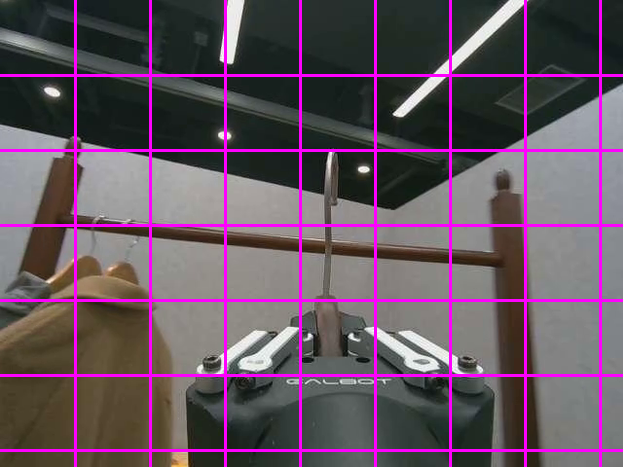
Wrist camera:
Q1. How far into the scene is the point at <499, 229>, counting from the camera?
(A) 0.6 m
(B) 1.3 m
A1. A

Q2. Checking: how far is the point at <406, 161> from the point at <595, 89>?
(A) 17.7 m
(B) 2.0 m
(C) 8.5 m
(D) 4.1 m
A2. B

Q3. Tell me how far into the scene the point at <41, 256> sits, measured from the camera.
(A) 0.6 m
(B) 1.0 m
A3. A

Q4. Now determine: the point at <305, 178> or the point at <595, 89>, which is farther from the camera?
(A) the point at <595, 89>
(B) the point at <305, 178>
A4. B

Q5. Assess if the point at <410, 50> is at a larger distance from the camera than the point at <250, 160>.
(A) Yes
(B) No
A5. B

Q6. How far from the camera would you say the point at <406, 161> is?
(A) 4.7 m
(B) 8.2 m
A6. A

